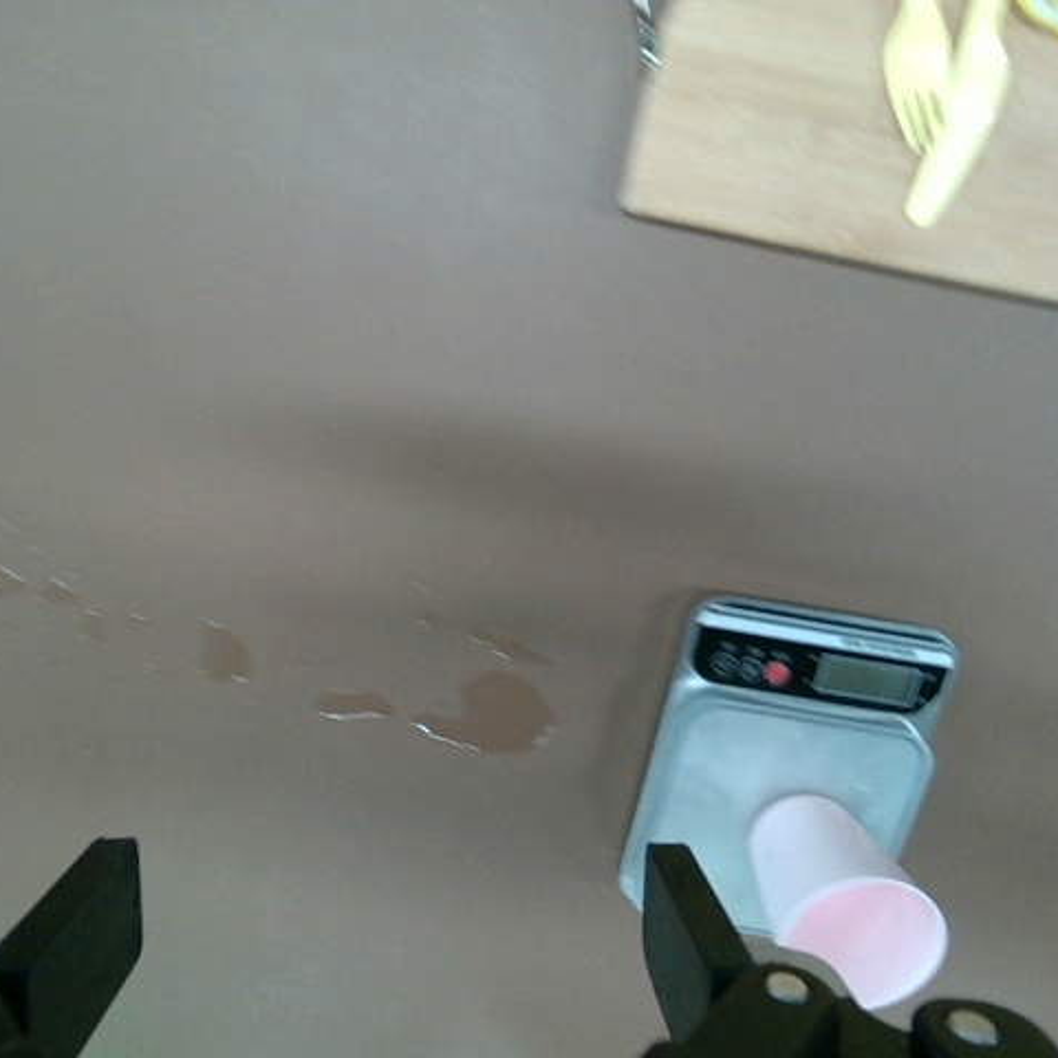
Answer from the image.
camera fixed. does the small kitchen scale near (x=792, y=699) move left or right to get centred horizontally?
left
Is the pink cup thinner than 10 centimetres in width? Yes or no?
yes
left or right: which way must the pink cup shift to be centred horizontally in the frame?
left
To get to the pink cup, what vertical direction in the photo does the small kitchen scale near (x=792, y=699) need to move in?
down
